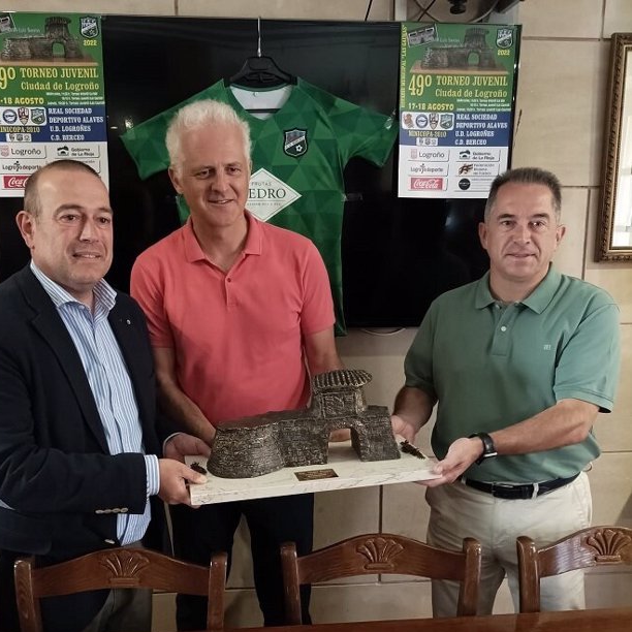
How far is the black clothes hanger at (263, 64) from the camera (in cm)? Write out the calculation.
Edges: (260, 18), (260, 89)
Real span ~ 24.8 cm
Apparent span = 89 - 18 = 71 px
Focal length ~ 570 px
Depth = focal length * real span / apparent span = 570 * 24.8 / 71 = 199.1 cm
